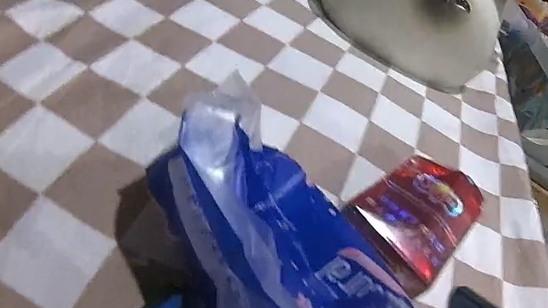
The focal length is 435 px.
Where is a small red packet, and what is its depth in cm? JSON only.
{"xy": [414, 226], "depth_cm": 20.5}
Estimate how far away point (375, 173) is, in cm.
25.8
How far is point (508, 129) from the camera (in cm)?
38.5
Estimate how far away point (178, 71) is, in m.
0.235
